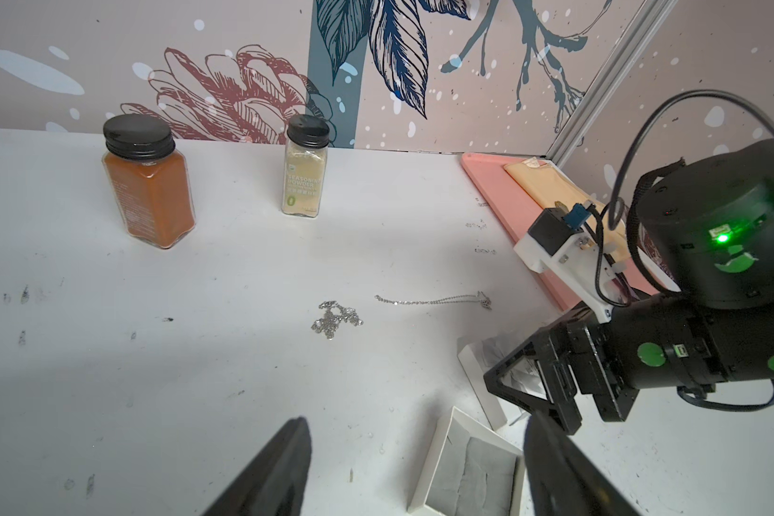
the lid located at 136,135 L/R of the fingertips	left
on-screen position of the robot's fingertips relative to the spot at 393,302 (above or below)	below
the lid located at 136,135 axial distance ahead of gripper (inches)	7.7
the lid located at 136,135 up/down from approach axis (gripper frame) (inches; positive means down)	-2.0
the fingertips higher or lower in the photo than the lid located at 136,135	lower
